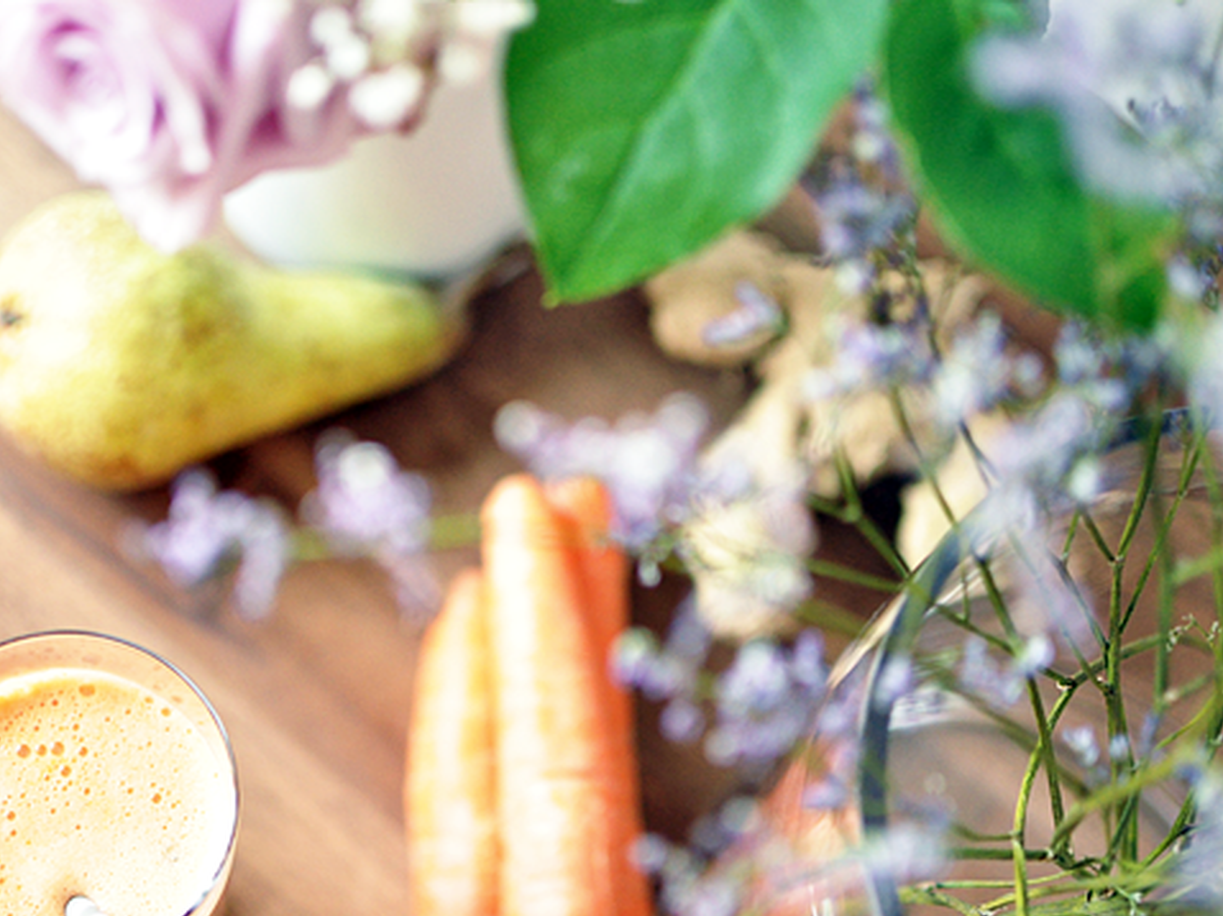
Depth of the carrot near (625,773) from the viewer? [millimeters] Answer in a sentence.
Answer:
I'd estimate 549 mm.
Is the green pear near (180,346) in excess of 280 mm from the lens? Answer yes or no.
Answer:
Yes
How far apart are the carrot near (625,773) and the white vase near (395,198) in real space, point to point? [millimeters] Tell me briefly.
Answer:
Roughly 163 mm.
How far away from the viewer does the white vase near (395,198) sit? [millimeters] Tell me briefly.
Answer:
Estimated at 520 mm.
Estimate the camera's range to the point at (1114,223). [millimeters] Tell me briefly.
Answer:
351 mm, roughly.
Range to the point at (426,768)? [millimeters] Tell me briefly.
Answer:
Somewhere near 546 mm.
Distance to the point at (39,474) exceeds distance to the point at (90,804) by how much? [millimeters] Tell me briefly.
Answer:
About 82 mm.
